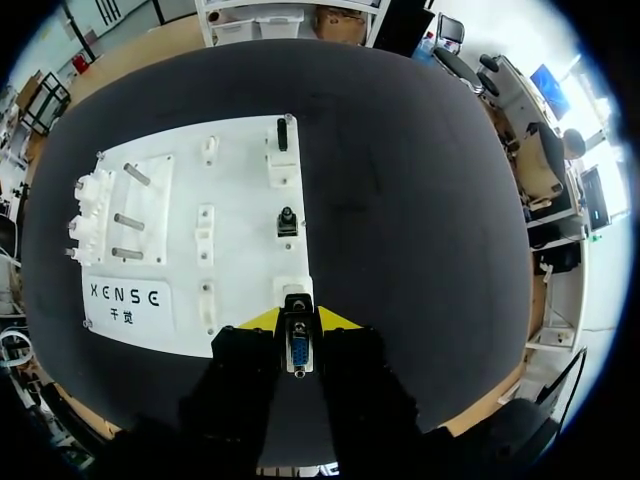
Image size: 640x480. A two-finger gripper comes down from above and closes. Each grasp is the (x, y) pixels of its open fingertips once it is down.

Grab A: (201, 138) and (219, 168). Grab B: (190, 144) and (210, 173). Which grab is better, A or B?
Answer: A

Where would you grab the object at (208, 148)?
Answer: [[195, 150], [227, 148]]

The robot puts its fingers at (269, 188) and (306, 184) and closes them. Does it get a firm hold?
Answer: No

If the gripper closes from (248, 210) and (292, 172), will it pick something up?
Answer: No

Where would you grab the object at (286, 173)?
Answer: [[259, 160], [303, 130]]

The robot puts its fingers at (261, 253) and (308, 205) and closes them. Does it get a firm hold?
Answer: Yes

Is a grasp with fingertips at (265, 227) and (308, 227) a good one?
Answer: Yes

